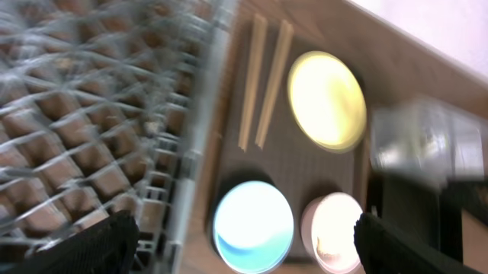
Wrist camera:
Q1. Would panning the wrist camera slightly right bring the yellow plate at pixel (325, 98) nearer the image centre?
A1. Yes.

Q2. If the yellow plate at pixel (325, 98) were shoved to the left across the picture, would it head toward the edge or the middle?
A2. The middle.

